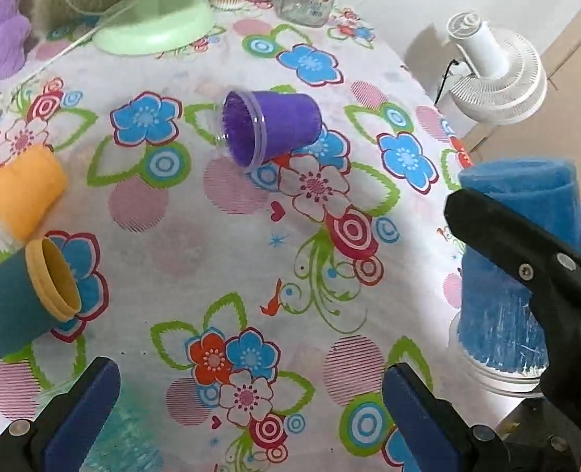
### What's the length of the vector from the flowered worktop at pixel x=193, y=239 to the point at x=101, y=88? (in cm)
around 22.5 centimeters

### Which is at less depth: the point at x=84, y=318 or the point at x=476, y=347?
the point at x=476, y=347

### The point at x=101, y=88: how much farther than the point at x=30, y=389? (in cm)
around 12.2 centimeters

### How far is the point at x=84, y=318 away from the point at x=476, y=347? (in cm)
around 26.0 centimeters

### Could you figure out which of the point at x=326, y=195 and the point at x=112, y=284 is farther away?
the point at x=326, y=195

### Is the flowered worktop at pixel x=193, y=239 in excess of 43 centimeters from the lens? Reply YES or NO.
NO

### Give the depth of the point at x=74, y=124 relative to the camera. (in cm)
around 27.0 centimeters

